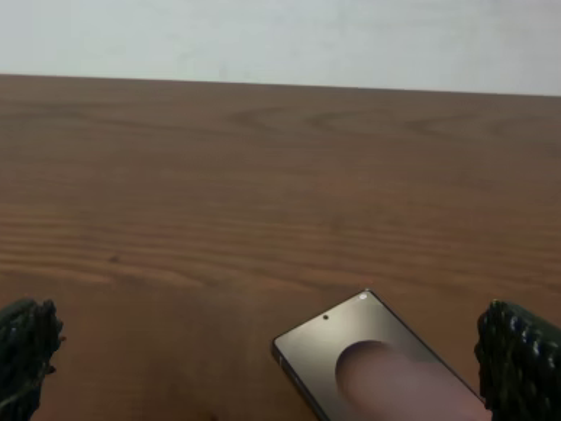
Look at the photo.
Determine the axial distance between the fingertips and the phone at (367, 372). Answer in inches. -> 4.4 inches from the fingertips.
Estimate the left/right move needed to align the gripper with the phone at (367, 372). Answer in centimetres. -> For the phone at (367, 372): 5.5 centimetres to the right.
